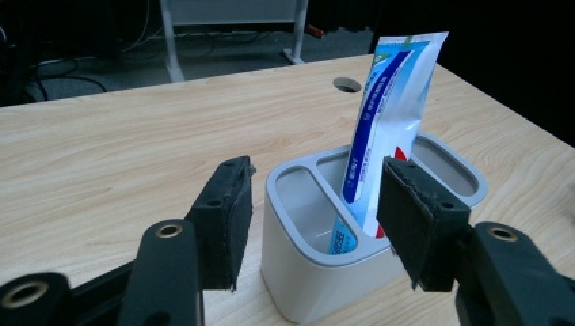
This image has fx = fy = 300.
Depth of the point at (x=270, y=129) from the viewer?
It's about 0.393 meters away.

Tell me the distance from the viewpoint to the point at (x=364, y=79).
Close to 0.524 meters.

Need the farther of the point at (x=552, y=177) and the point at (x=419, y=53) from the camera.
the point at (x=552, y=177)

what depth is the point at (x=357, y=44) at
2.213 meters, roughly.

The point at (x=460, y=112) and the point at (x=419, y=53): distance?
Around 0.370 meters.

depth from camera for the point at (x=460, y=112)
Depth: 0.486 meters.

